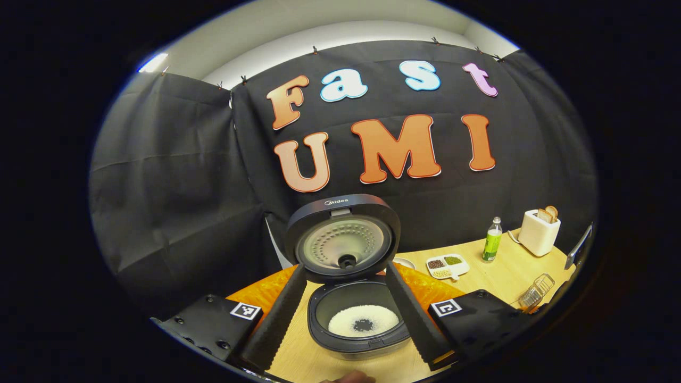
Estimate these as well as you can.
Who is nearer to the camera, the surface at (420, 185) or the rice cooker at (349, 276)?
The rice cooker at (349, 276).

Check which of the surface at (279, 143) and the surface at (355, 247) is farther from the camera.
The surface at (279, 143).

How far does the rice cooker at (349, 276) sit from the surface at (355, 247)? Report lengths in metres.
0.105 m.

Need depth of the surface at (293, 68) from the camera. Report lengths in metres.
0.729 m.

